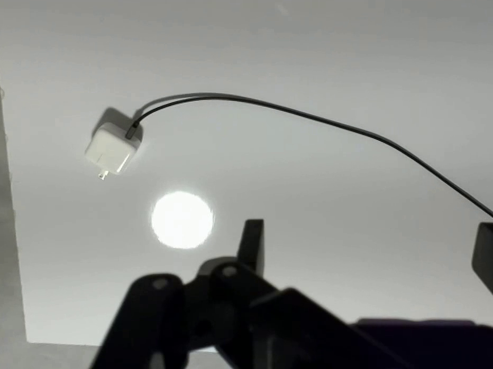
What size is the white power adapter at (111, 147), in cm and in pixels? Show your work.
True span ≈ 5.1 cm
Opposite edges: (99, 167), (123, 130)
Span in pixels = √((123 − 99)² + (167 − 130)²) = 44 px
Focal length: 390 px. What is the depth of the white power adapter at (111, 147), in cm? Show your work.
Depth = focal length × true span / span in pixels = 390 × 5.1 / 44 = 45.2 cm
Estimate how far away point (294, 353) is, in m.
0.084
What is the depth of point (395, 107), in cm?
47.5
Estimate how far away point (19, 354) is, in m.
0.589
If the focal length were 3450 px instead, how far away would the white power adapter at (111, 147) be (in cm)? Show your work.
Depth = focal length × true span / span in pixels = 3450 × 5.1 / 44 = 399.9 cm
